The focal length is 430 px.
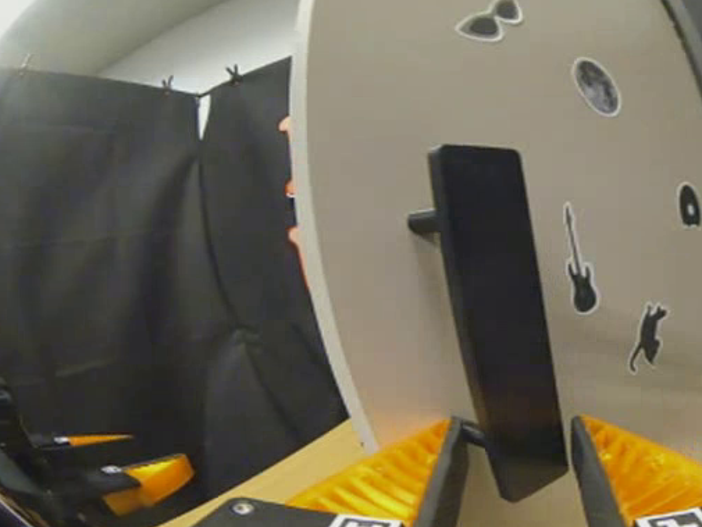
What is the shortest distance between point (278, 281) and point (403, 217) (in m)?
1.027

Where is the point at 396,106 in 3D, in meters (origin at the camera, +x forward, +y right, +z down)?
(0.142, 0.013, -0.064)

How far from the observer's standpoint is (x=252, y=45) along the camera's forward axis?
119.1cm

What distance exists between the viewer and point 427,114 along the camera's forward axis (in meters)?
0.146

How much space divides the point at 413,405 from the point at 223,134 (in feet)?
3.785

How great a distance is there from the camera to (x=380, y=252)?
13.7 cm

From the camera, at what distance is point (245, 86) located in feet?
3.586

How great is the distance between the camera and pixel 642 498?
0.216 ft

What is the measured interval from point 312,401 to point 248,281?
0.429 metres

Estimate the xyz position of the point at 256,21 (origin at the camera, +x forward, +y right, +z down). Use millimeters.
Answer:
(1189, -446, -929)

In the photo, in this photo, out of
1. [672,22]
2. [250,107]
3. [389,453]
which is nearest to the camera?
[389,453]

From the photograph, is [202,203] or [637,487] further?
[202,203]

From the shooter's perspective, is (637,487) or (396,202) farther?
(396,202)

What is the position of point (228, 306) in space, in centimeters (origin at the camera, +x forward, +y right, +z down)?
(116.3, -36.6, 13.1)

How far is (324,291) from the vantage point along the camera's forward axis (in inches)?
5.11

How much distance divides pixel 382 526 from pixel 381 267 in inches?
3.49

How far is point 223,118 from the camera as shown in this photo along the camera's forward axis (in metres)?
1.102

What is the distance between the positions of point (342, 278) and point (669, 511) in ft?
0.380

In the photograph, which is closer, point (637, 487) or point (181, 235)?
point (637, 487)

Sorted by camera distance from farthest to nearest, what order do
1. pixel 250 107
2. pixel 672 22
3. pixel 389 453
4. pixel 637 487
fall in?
1. pixel 250 107
2. pixel 672 22
3. pixel 389 453
4. pixel 637 487

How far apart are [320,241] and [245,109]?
1127 mm

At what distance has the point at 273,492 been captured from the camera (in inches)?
31.79

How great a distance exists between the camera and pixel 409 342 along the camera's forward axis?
13.8 cm
